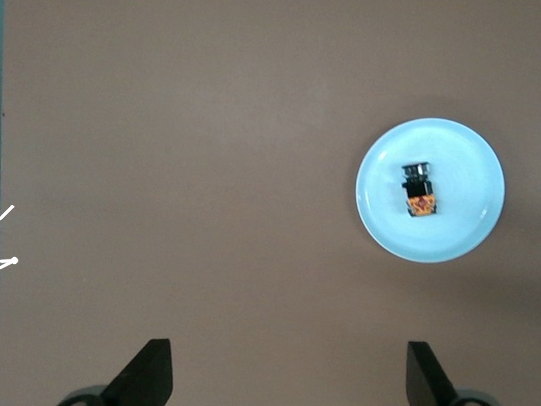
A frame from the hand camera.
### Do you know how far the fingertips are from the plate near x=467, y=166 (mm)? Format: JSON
{"value_mm": 424}

